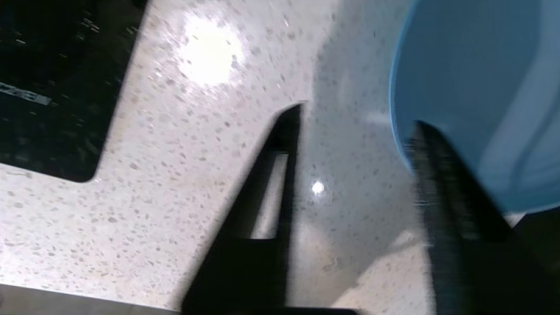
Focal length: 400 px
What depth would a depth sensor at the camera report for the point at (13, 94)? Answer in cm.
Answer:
approx. 19.6 cm
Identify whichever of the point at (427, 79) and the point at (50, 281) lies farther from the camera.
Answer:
the point at (50, 281)
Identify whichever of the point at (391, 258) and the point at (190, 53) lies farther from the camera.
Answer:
the point at (391, 258)
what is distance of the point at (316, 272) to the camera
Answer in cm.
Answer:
approx. 29.6 cm
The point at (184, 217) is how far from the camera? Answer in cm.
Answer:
approx. 25.1 cm
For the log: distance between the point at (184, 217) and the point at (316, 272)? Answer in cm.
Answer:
approx. 10.8 cm
